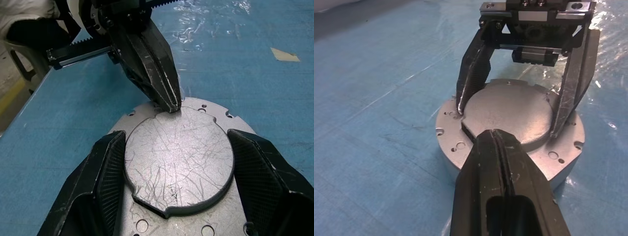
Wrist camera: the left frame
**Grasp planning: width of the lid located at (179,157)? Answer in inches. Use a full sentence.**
The width of the lid located at (179,157) is 2.0 inches.

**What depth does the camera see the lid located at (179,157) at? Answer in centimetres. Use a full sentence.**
From the lens, the lid located at (179,157) is about 9.0 centimetres away.

